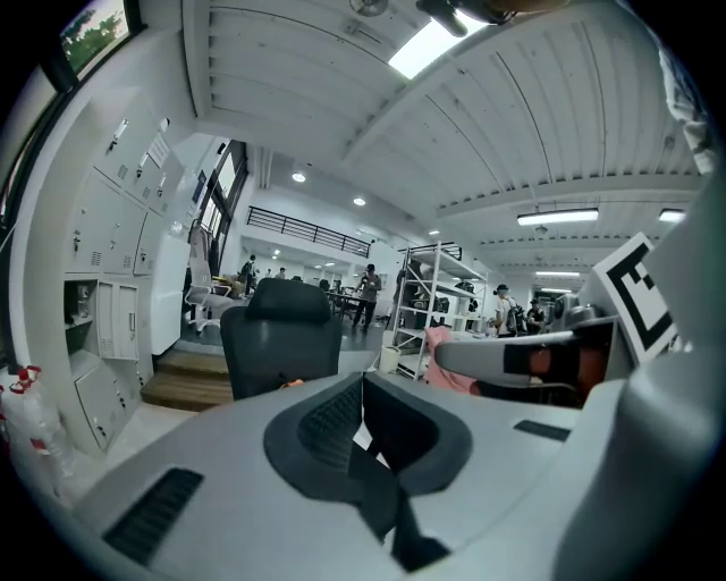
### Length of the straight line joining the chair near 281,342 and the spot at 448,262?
2.60 m

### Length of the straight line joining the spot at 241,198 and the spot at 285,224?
1.82 m

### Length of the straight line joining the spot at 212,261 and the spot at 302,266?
3.29 m

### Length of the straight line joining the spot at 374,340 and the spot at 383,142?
3.04 m

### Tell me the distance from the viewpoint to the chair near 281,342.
0.64 m

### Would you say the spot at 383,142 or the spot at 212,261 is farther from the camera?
The spot at 212,261

